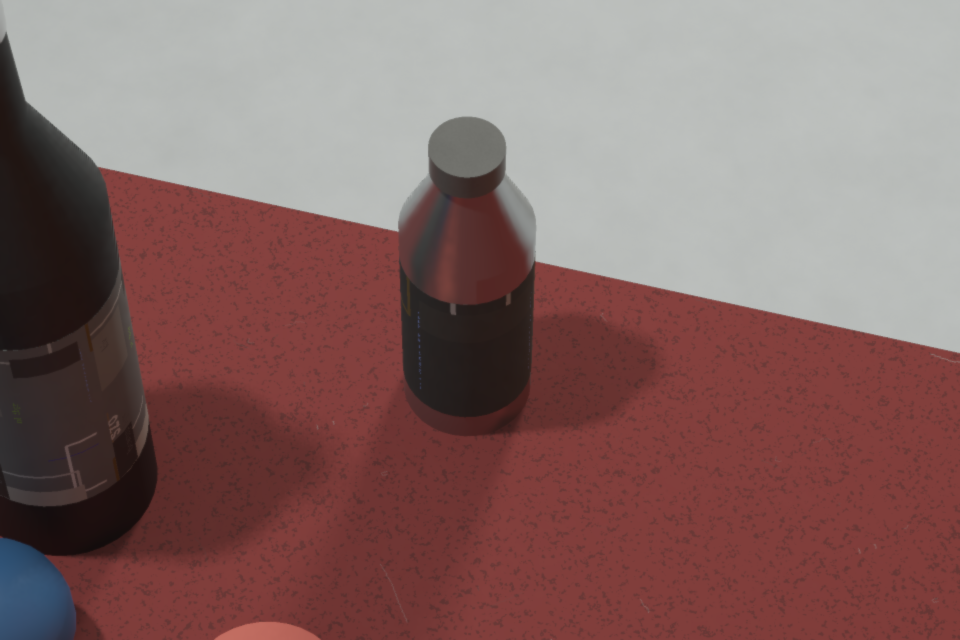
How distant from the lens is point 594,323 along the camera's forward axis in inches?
45.39

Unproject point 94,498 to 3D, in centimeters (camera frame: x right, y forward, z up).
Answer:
(-15.5, 105.6, -7.2)

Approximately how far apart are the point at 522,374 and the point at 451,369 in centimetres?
3.9

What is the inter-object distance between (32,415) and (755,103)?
1.213 m

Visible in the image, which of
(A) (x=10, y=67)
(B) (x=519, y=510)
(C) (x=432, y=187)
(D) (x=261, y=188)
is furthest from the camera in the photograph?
(D) (x=261, y=188)

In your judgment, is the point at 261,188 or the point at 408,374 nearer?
the point at 408,374

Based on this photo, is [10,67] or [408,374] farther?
[408,374]

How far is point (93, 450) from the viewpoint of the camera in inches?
40.56

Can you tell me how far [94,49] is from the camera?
215.5 cm

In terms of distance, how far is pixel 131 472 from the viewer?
1.065 m

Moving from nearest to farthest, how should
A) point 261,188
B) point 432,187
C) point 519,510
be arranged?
1. point 432,187
2. point 519,510
3. point 261,188

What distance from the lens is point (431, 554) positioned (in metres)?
1.085

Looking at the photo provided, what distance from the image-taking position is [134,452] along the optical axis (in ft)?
3.474

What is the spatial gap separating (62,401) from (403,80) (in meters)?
1.169

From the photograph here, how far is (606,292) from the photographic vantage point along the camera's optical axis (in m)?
1.163

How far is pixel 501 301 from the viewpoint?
3.426 ft

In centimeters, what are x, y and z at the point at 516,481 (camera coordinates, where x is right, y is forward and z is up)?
(1.5, 110.6, -6.8)

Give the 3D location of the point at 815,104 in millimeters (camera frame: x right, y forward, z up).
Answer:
(272, 2124, 175)

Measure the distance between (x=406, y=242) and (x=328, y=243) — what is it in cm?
14.9

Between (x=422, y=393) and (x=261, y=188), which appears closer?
(x=422, y=393)

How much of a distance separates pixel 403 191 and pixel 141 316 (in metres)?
0.927

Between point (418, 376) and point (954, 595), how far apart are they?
0.239 metres

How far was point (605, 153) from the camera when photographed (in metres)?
2.094
